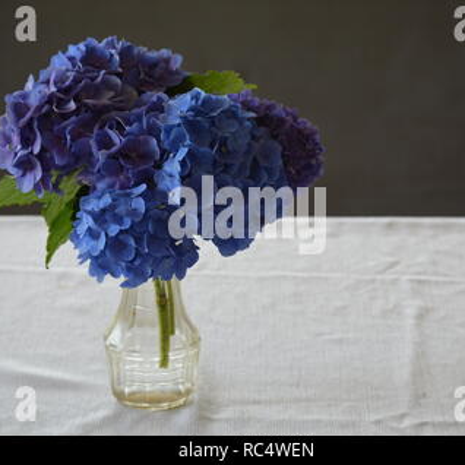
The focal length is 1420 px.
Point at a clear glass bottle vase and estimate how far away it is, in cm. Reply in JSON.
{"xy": [152, 347], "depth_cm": 139.8}
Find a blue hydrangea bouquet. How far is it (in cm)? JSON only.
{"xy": [139, 154], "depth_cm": 125.1}
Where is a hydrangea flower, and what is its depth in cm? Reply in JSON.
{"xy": [75, 107], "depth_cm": 125.8}
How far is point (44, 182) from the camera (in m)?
1.268
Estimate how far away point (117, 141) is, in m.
1.244
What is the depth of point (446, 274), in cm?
174.7
